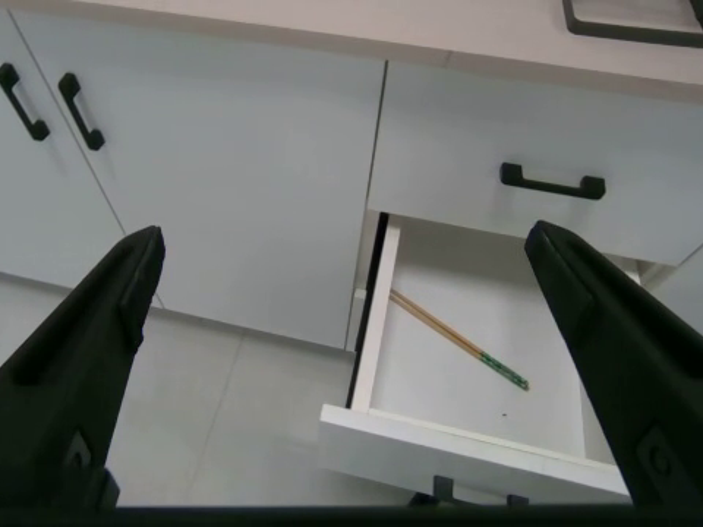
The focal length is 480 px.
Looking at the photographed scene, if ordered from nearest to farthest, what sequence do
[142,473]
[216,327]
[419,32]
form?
[419,32] → [142,473] → [216,327]

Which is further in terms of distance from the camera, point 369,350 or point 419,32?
point 369,350

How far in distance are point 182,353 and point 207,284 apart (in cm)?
29.4

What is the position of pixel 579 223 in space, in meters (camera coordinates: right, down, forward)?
(0.260, -0.046, 0.564)

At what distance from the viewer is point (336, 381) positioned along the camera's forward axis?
41.69 inches

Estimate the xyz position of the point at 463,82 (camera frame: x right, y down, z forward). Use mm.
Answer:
(103, -168, 450)

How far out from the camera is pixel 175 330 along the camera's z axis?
1094mm

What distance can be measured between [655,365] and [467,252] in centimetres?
73.4

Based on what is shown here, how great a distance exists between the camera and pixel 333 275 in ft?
2.449

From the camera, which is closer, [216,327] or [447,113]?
[447,113]

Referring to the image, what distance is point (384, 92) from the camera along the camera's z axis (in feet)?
1.556

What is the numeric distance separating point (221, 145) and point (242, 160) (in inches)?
1.19

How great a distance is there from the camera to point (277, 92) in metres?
0.498

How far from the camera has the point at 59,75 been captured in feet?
1.770

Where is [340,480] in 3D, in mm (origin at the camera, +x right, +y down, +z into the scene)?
(-22, 433, 943)

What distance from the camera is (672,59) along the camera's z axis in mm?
423

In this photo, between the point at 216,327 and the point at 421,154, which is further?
the point at 216,327

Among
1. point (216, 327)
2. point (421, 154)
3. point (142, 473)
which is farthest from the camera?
point (216, 327)

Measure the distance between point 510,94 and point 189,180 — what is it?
41.6 cm

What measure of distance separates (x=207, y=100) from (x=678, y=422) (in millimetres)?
535

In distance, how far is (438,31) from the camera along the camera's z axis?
1.430 ft

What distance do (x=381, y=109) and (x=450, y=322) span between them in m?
0.366

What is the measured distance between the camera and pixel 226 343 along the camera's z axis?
1.088 meters
